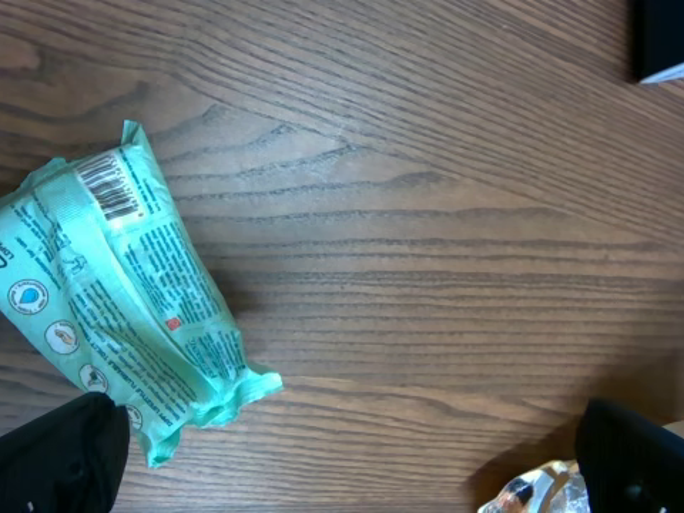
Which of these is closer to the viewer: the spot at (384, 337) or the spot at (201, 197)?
The spot at (201, 197).

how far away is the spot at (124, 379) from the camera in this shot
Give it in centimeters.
17.0cm.

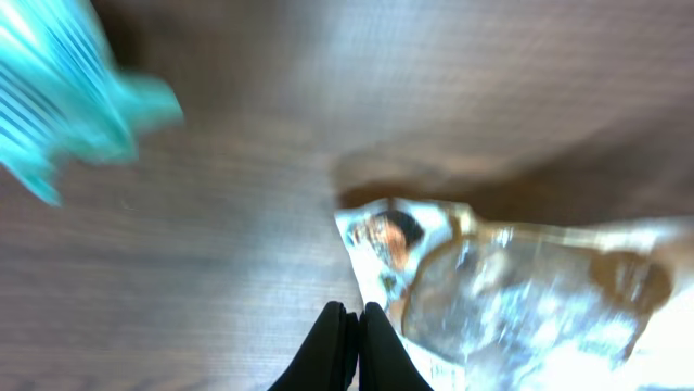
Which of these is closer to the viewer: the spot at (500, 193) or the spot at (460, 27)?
The spot at (460, 27).

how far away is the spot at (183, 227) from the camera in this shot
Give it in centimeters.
17.9cm.

